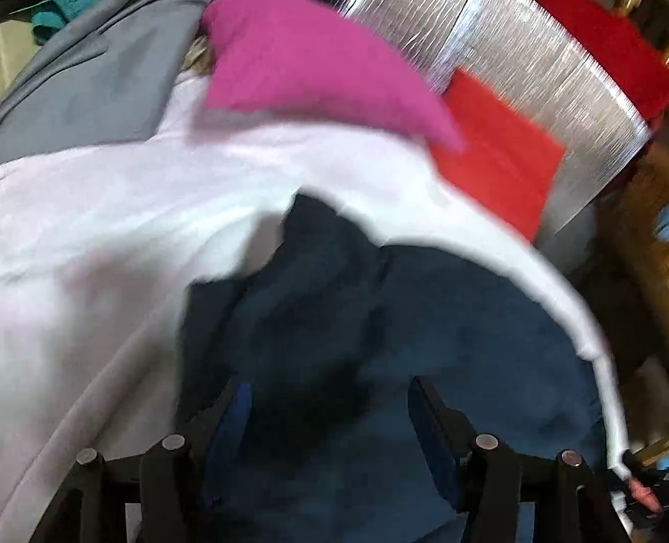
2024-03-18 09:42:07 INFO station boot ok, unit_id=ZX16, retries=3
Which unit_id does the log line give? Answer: ZX16
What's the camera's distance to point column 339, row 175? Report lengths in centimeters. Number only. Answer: 44.0
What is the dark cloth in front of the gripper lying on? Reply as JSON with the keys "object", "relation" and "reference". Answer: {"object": "dark cloth", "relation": "on", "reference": "white cloth"}
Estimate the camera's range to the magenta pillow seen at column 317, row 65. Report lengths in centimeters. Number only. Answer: 31.7
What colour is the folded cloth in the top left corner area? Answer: The folded cloth there is mostly grey.
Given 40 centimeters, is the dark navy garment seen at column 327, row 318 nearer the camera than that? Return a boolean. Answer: true
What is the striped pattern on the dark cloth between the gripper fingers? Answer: The dark cloth between the gripper fingers is plain, not striped.
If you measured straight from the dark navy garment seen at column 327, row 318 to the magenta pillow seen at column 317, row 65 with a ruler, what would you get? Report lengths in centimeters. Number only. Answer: 31.1
